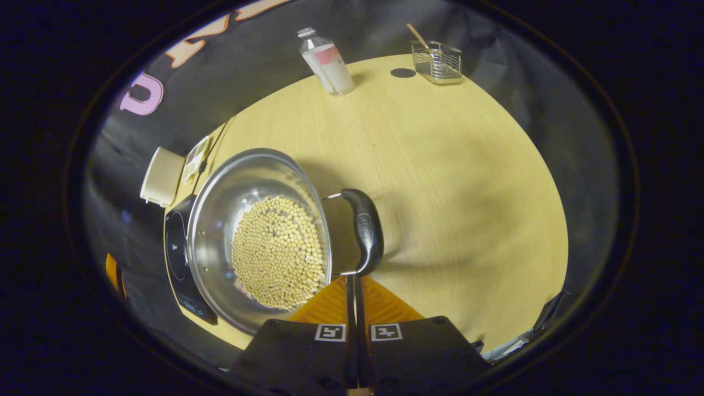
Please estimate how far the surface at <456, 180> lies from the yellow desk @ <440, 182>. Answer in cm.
2.4 centimeters

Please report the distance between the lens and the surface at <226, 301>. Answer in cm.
20.0 centimeters

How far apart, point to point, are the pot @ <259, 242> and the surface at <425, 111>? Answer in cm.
36.9 centimeters

